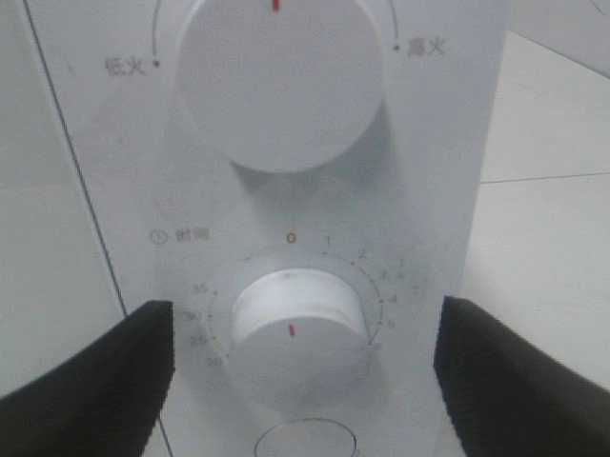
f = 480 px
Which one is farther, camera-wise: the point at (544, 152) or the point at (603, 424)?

The point at (544, 152) is farther.

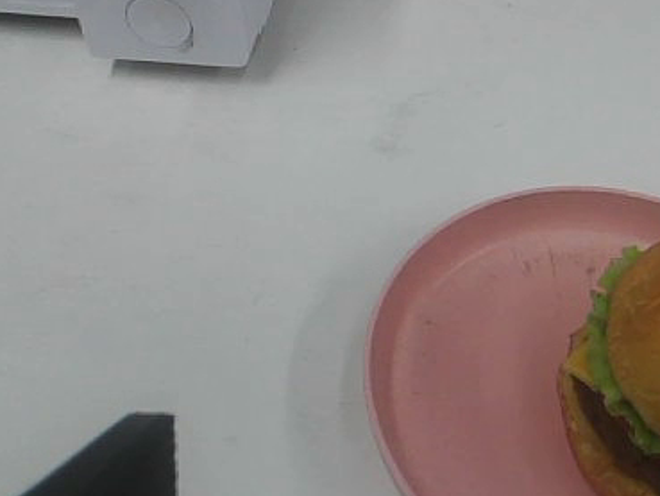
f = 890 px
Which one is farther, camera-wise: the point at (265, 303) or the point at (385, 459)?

The point at (265, 303) is farther.

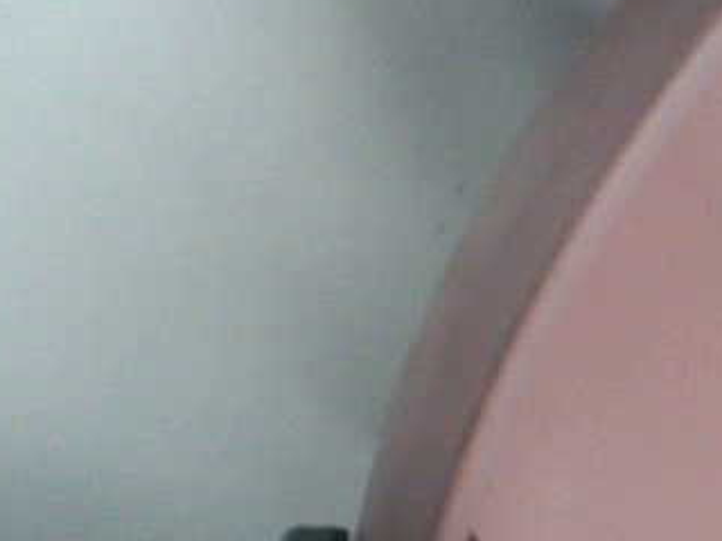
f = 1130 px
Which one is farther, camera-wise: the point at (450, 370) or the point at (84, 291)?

The point at (84, 291) is farther.

